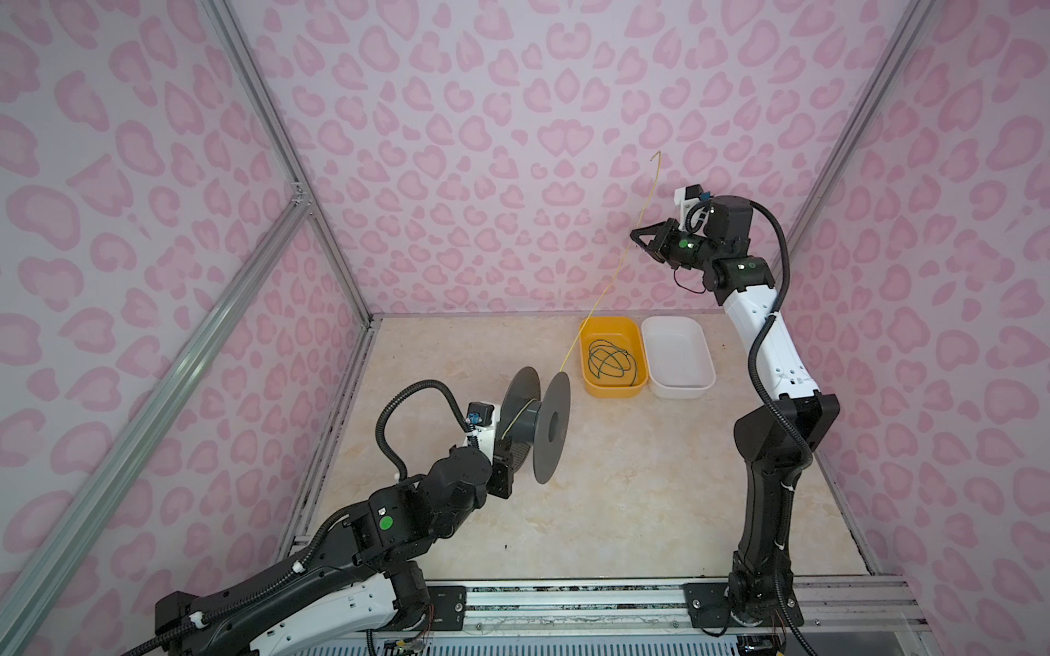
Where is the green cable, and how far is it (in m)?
(607, 358), 1.108 m
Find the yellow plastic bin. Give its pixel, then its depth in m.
(613, 362), 1.118 m
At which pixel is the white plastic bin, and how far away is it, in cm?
(675, 345), 118.6 cm
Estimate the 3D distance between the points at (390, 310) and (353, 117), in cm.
55.1
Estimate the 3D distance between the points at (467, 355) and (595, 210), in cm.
51.3
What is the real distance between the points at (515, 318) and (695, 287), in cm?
53.8
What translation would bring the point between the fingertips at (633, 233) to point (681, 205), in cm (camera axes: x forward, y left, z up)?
-7.4, -7.0, 2.9
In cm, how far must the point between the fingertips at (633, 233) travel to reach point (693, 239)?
13.7
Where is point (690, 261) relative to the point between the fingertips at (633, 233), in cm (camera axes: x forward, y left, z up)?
-10.1, -7.8, -7.9
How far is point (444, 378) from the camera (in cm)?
109.4
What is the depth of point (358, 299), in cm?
119.4
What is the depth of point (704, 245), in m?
0.705
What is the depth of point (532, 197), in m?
0.991
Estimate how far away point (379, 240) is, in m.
1.075
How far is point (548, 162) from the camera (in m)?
0.930
